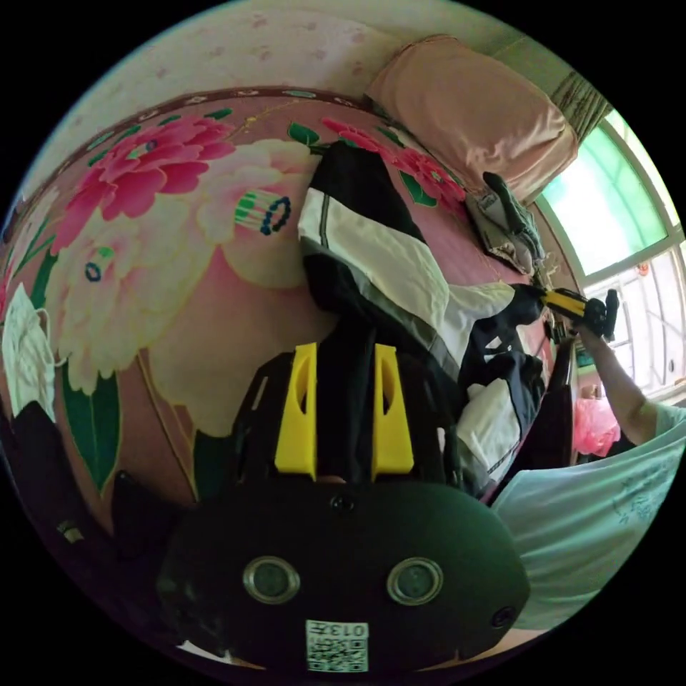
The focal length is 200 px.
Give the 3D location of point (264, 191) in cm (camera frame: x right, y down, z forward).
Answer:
(-17.0, -33.0, 32.6)

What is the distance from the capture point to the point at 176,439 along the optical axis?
7.55 inches

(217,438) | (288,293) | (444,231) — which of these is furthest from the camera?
(444,231)

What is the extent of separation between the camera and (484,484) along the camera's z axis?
290mm

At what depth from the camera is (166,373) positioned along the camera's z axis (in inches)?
8.11

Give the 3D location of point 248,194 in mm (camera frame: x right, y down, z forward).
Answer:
(-198, -315, 310)

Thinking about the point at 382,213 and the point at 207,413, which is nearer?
the point at 207,413

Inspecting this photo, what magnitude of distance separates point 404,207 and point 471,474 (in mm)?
588

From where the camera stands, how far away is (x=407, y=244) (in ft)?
1.192

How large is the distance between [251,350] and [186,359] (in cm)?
9.3

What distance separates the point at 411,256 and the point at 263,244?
0.271m

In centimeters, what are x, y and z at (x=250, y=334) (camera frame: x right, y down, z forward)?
(-13.3, -2.1, 26.3)

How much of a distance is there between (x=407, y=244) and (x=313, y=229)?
186 millimetres

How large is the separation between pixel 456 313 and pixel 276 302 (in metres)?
0.353

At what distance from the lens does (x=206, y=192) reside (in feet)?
0.904

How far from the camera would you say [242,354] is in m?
0.253

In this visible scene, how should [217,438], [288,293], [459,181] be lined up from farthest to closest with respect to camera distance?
1. [459,181]
2. [288,293]
3. [217,438]

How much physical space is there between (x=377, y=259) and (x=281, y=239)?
177mm

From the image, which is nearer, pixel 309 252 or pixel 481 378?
pixel 309 252

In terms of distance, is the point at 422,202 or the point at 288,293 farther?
the point at 422,202

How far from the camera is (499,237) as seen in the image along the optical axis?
0.580m

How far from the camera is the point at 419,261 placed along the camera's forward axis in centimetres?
35.4

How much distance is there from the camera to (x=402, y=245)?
1.182ft
